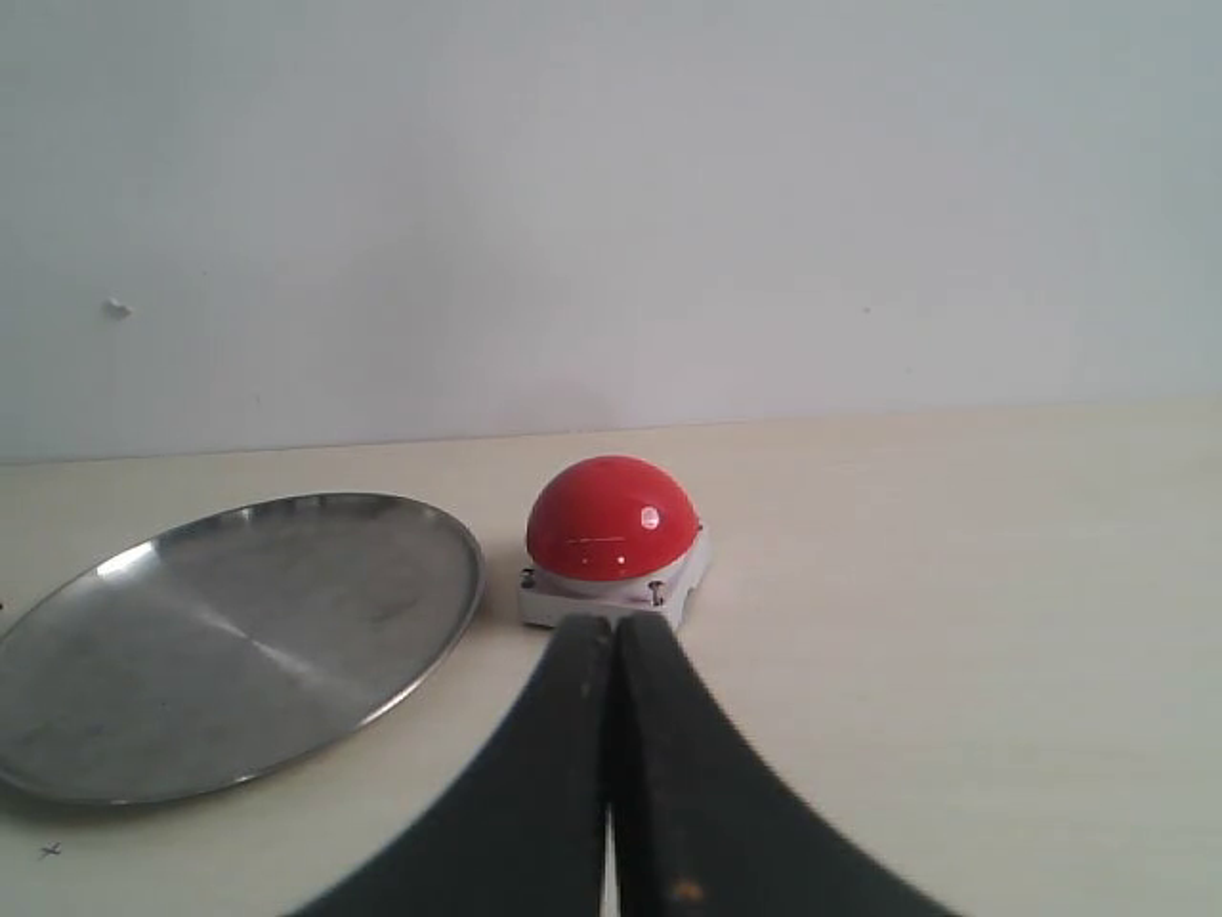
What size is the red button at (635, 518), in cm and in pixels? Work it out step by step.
Physical span ≈ 8.7 cm
Edges: (529, 518), (697, 518)
Span in the image = 697 - 529 = 168 px
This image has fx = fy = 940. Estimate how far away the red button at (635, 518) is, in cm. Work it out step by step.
Depth = focal length × physical span / span in the image = 940 × 8.7 / 168 = 48.7 cm
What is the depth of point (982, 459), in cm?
61.1
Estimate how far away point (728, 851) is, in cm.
6.9
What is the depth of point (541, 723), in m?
0.088
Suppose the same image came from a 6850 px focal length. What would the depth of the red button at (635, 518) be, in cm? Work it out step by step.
Depth = focal length × physical span / span in the image = 6850 × 8.7 / 168 = 354.7 cm
